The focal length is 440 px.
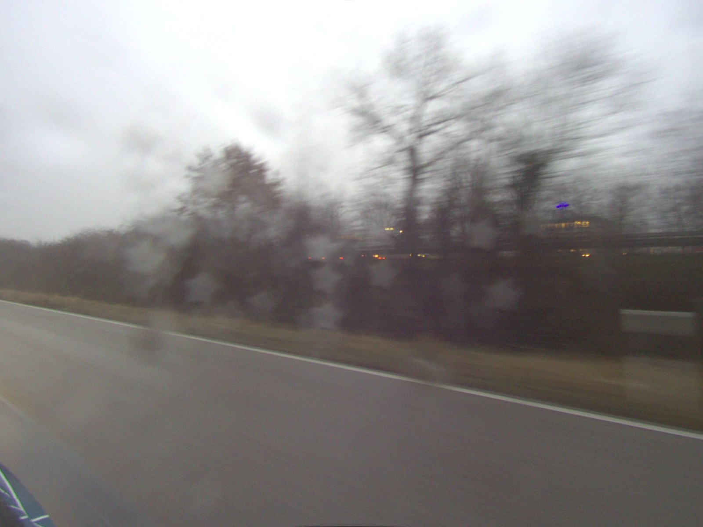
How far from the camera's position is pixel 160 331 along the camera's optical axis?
10646mm

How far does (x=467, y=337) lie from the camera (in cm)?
1043

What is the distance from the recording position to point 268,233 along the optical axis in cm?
1665

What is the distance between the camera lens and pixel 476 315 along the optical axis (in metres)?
9.78

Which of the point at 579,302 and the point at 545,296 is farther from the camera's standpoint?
the point at 545,296

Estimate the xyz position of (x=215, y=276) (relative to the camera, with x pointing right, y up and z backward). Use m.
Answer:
(-5.43, -0.51, -17.52)

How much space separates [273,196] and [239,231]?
3.23 metres

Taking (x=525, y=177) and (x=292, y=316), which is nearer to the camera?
(x=525, y=177)

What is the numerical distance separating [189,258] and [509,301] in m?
15.0

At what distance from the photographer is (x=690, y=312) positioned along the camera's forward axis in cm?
765

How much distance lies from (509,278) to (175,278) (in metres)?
15.3

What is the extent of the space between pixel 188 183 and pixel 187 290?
4.76m

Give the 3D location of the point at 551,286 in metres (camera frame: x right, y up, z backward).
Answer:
(4.00, -0.44, -8.77)

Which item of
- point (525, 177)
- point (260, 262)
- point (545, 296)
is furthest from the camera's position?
point (260, 262)

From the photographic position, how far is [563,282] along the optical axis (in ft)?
28.3

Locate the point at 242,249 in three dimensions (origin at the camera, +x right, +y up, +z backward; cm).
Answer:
(-445, 57, -1791)

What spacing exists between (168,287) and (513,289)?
1503 centimetres

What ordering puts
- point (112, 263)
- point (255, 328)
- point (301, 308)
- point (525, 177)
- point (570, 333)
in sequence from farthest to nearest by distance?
point (112, 263)
point (301, 308)
point (255, 328)
point (525, 177)
point (570, 333)

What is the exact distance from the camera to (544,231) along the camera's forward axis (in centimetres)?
940

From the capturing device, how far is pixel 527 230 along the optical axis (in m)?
9.52

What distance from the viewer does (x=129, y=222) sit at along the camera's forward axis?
33.0 m

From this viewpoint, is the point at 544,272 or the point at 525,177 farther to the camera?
the point at 525,177

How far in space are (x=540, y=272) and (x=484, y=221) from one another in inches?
71.7
